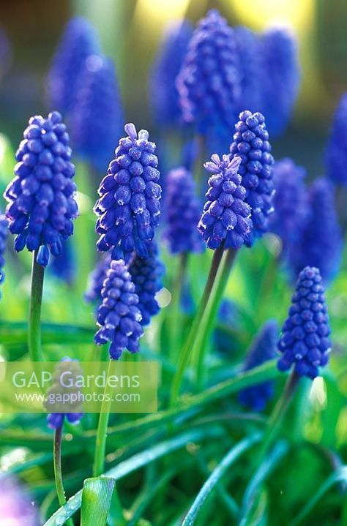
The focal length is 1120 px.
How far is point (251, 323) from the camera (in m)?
0.45
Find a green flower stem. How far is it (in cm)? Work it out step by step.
Location: (195, 326)
Endpoints: (170, 404), (222, 246)
Apparent size = √((222 − 170)² + (404 − 246)²) = 166 px
True size ≈ 5.2 cm
Distance from the camera = focal length × true size ÷ apparent size = 1120 × 5.2 ÷ 166 = 35.1 cm
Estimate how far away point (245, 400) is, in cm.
40.0
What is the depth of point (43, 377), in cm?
33.9
